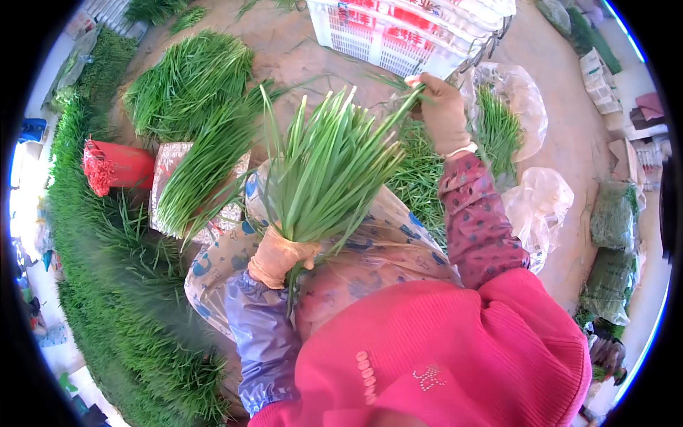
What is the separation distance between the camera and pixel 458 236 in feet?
0.999

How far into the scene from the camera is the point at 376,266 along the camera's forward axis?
326 mm

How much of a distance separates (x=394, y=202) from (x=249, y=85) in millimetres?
866

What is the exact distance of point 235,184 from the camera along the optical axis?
57.5 cm

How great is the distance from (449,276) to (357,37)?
2.796 feet

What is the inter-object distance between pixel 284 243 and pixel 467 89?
3.145ft

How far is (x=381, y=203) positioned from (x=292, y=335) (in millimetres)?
302

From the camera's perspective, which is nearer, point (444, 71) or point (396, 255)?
point (396, 255)

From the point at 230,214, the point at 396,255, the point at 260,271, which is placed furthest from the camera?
the point at 230,214

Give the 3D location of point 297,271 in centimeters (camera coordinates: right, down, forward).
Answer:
(-7.1, 9.7, 32.3)

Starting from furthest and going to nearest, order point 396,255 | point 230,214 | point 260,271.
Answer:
1. point 230,214
2. point 396,255
3. point 260,271

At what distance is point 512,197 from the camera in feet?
2.251

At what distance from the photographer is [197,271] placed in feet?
1.338

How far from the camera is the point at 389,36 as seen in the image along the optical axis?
1.876 ft

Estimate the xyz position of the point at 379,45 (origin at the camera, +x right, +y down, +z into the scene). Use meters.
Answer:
(0.136, -0.623, 0.658)

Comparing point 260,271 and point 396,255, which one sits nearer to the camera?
point 260,271

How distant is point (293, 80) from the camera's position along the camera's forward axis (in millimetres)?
842

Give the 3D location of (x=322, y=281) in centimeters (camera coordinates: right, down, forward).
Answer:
(-3.4, 11.6, 33.5)

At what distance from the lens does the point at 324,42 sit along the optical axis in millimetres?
765

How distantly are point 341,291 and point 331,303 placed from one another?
24mm

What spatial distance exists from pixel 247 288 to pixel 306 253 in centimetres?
10.1

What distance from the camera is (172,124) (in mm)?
681
